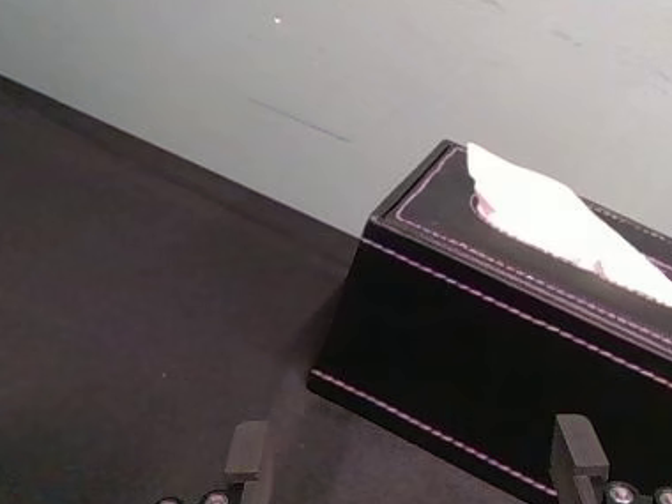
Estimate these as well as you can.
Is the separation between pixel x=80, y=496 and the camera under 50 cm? Yes
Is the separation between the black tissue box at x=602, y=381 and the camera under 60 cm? Yes
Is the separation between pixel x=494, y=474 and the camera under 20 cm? No
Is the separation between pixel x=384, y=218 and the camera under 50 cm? Yes
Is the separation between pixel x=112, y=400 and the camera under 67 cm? Yes
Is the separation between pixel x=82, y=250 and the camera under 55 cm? Yes
